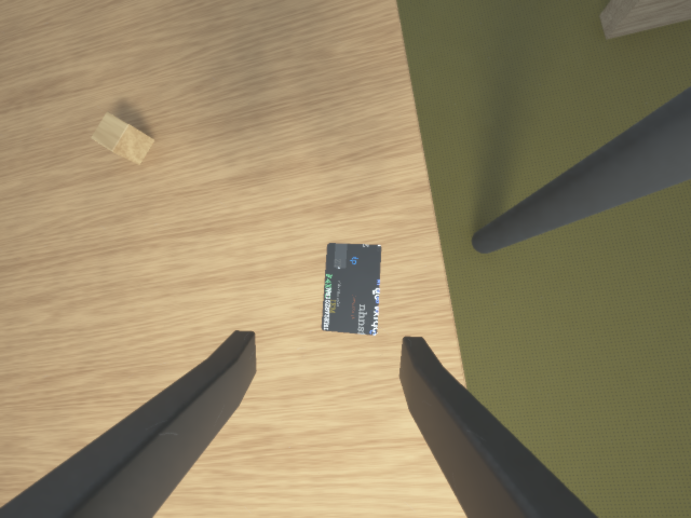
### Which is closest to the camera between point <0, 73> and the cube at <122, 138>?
the cube at <122, 138>

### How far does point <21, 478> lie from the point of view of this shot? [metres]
0.31 meters

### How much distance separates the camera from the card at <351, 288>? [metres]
0.27 meters

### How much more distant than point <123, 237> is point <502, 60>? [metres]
0.76 meters

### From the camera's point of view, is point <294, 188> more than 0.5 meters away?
no

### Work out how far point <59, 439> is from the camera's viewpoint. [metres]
0.31 meters

